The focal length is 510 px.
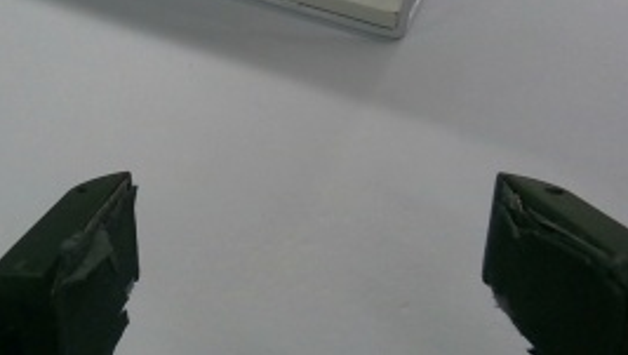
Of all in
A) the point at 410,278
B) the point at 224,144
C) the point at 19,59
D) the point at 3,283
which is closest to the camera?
the point at 3,283

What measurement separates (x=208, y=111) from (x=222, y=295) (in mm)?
87

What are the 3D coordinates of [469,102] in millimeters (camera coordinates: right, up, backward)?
(69, 34, -236)

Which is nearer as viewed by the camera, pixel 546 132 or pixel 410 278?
pixel 410 278

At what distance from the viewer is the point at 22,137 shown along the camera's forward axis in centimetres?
22.1

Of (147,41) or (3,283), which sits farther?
(147,41)

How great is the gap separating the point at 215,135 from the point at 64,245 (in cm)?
15.8

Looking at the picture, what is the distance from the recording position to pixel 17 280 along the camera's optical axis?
0.062 meters

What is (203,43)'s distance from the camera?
25.2cm

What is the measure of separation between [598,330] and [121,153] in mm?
192

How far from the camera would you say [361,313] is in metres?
0.184

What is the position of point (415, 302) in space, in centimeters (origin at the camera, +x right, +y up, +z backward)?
(3.6, -4.5, -18.7)

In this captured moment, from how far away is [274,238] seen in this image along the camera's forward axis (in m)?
0.198

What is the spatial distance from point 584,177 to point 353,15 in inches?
4.93

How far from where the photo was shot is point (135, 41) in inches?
9.96

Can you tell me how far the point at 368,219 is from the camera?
20.4cm

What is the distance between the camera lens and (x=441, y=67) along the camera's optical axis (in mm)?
247

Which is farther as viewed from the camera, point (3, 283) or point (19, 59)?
point (19, 59)

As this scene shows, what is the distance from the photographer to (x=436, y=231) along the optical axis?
20.2cm

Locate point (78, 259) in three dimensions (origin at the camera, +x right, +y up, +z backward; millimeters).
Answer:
(-34, -12, -70)

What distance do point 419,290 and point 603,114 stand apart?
120mm

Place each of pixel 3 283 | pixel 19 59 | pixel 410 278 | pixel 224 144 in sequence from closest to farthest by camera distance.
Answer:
pixel 3 283
pixel 410 278
pixel 224 144
pixel 19 59

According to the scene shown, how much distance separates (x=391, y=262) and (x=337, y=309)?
0.028m
